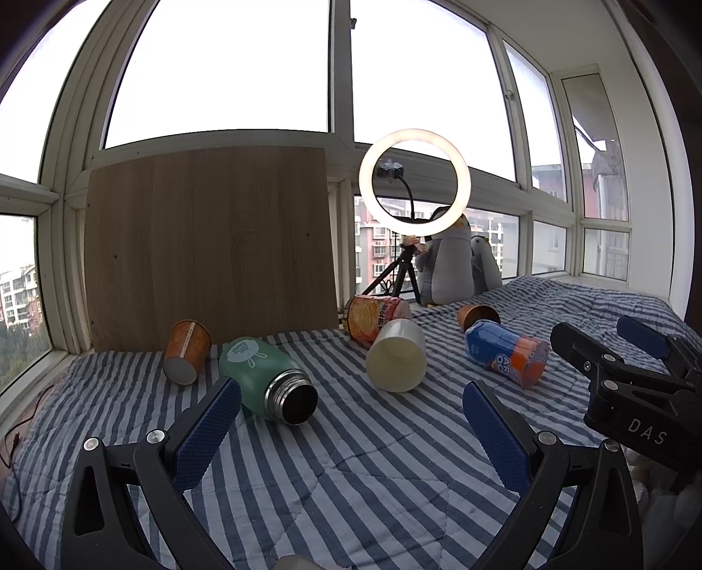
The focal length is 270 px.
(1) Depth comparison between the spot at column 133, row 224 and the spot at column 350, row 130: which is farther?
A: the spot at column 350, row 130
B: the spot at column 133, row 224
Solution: A
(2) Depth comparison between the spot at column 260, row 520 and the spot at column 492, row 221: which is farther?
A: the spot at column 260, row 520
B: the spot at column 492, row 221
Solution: B
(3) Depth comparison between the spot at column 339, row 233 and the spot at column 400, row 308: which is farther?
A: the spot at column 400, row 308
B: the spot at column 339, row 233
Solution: B
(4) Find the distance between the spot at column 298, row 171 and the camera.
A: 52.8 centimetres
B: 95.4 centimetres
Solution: A
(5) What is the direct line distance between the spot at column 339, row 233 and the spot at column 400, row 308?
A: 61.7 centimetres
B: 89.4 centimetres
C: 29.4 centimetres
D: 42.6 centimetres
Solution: C
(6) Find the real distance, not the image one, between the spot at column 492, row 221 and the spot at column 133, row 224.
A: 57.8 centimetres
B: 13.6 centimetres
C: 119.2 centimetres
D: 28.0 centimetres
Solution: C
